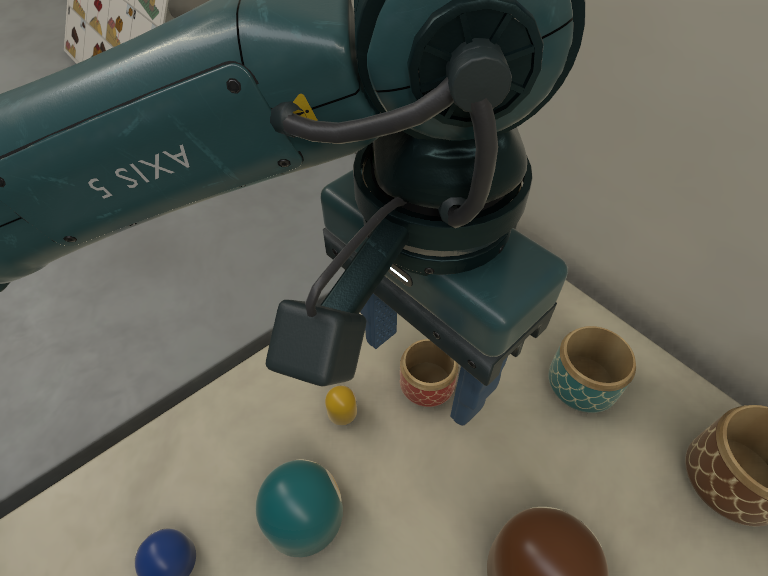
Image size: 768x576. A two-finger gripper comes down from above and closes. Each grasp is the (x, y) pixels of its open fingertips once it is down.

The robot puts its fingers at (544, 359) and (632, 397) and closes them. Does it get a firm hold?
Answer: Yes

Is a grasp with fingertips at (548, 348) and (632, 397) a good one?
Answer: Yes

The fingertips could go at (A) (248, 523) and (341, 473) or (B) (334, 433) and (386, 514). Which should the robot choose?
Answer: A

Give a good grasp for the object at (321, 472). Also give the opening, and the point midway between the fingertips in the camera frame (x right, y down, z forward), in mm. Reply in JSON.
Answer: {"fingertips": [[249, 535], [346, 477]], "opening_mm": 90, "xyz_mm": [-72, 185, 431]}

